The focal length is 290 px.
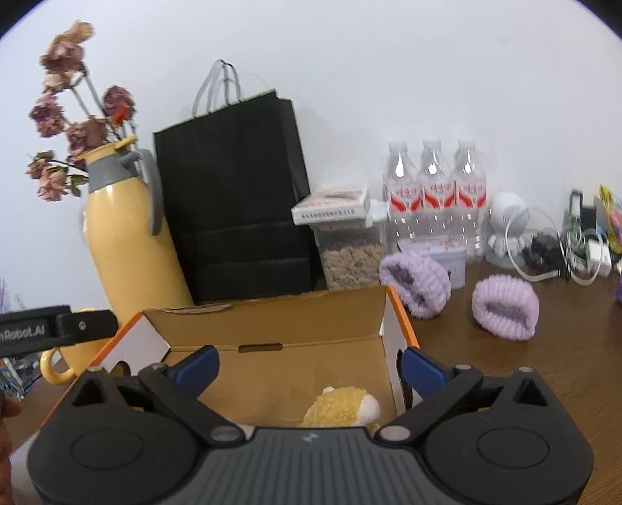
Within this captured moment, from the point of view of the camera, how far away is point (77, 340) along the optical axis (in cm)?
12.4

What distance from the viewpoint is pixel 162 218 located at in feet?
1.193

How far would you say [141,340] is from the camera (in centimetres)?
32.5

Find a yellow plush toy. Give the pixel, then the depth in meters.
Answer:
(342, 408), 0.187 meters

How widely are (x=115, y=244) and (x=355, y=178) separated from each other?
41.1cm

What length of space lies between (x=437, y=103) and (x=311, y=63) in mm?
235

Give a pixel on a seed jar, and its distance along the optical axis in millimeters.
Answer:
(350,256), 423 millimeters

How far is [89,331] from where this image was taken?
0.135m

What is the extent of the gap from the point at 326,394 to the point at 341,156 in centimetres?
41.4

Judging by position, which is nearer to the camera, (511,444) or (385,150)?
(511,444)

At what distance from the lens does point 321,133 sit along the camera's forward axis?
1.538 ft

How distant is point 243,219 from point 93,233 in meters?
0.242

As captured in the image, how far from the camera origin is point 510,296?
10.60 inches

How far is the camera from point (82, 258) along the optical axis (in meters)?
0.697

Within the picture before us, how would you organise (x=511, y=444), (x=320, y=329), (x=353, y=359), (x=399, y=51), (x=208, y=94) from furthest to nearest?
(x=208, y=94)
(x=399, y=51)
(x=320, y=329)
(x=353, y=359)
(x=511, y=444)

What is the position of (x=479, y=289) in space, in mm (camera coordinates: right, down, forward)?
(202, 11, 306)

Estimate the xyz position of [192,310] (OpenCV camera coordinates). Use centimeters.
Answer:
(-14.9, 3.7, 33.9)

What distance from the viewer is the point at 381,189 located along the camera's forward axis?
1.632 feet

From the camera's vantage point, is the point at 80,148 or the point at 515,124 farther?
the point at 515,124
